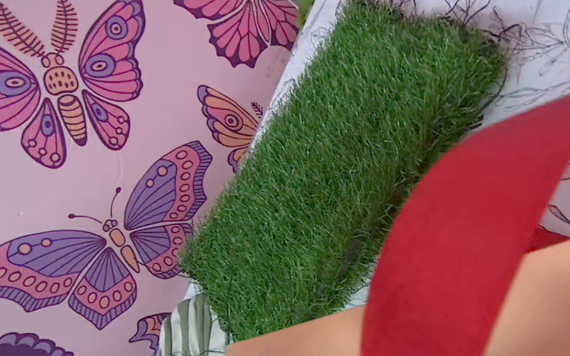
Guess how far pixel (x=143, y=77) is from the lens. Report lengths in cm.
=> 62.9 centimeters
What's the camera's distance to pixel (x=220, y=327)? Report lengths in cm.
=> 49.7 centimeters
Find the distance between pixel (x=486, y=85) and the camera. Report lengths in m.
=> 0.309 meters
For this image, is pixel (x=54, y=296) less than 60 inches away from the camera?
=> Yes
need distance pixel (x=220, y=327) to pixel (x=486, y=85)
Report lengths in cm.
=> 35.7 centimeters
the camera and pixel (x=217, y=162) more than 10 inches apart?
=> Yes
